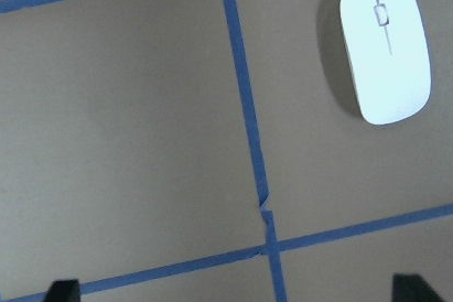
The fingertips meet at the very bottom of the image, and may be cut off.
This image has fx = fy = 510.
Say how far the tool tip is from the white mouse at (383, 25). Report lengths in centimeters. 27.3 centimeters
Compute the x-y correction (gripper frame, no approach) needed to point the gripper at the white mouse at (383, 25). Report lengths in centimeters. right 12.4 centimeters; up 9.0 centimeters
